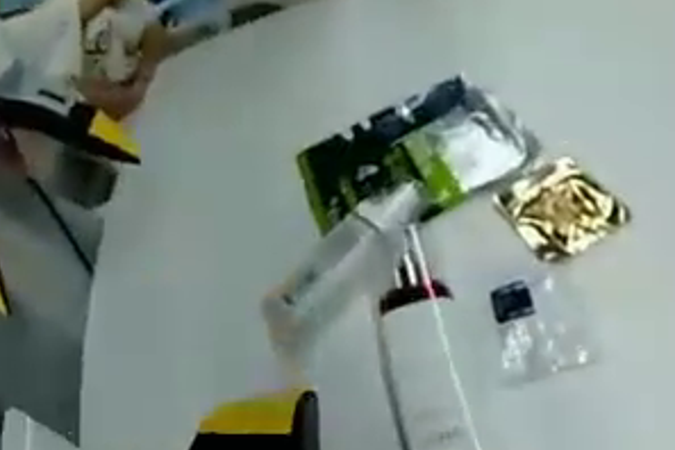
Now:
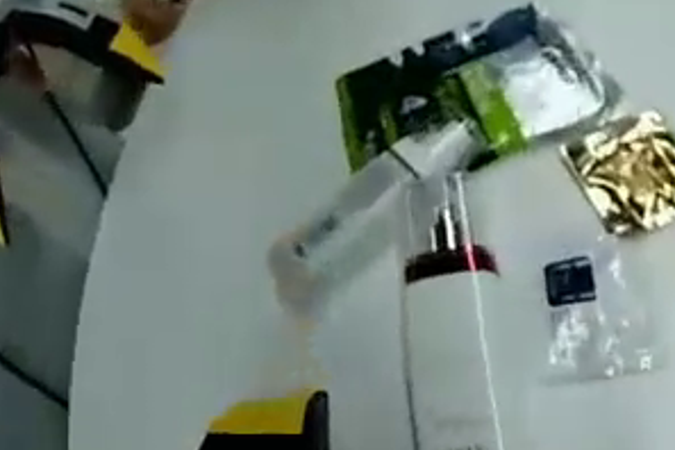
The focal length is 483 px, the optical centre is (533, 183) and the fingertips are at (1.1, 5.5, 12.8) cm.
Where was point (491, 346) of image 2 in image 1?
[455, 357]
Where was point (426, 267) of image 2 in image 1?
[396, 299]
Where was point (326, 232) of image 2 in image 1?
[308, 284]
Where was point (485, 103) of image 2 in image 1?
[427, 166]
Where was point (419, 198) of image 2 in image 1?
[382, 248]
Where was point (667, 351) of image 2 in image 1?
[599, 347]
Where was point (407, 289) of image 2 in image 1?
[383, 318]
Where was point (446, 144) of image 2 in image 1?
[399, 202]
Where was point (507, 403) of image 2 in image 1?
[474, 402]
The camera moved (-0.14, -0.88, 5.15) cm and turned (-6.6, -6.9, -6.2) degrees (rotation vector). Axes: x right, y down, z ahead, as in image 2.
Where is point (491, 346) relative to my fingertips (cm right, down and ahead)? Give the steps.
Same point in image 1: (455, 357)
Lens distortion: small
Corrected for the turn = (455, 357) rotated by (6.6, 6.9, 6.2) degrees = (501, 289)
Shift in y = 289 - 346 = -57 px
Pixels from centre = 289 - 183 = 106 px
Depth = (focal length · move down - pixels from centre · move ahead) / shift = (483 · (-0.88) - 106 · 5.15) / (-57) = (-425.04 - 545.9) / (-57) = -970.94 / (-57) = 17.0 cm
Right of the camera ≈ -1.5 cm
Down from the camera ≈ 6.0 cm
Offset = (right, down, depth) - fingertips = (-1.5, 6.0, 17.0) - (1.1, 5.5, 12.8) = (-2.6, 0.5, 4.2) cm
Between the fingers? no
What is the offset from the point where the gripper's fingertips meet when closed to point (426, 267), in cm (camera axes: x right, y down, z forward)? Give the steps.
Same point in image 1: (396, 299)
Lens distortion: too large to triangulate
Estimated depth ≈ 18.4 cm
Right of the camera ≈ -4.2 cm
Down from the camera ≈ 3.3 cm
Offset = (right, down, depth) - fingertips = (-4.2, 3.3, 18.4) - (1.1, 5.5, 12.8) = (-5.3, -2.2, 5.6) cm
Between the fingers? no
